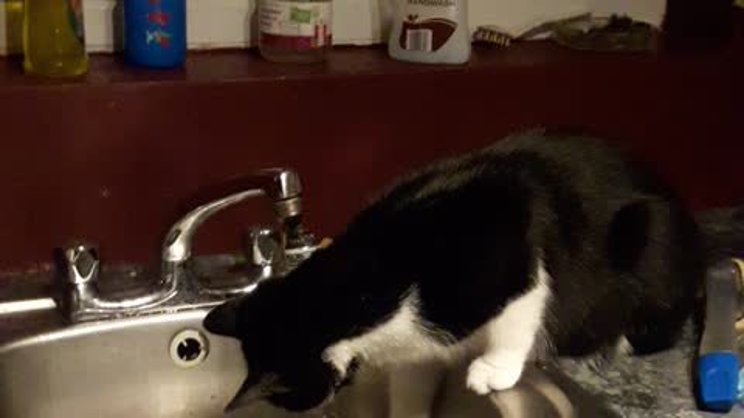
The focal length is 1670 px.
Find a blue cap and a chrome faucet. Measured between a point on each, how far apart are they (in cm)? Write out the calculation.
Blue cap: pixel (718, 381), depth ≈ 132.0 cm
Chrome faucet: pixel (179, 256), depth ≈ 139.1 cm
Gap in the image plane ≈ 44.6 cm
Depth gap = 139.1 - 132.0 = 7.1 cm
Straight-line distance = √(gap in the image plane² + depth gap²) = √(44.6² + 7.1²) = 45.2 cm
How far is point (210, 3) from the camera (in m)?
1.504
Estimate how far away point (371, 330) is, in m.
1.311
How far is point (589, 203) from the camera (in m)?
1.378
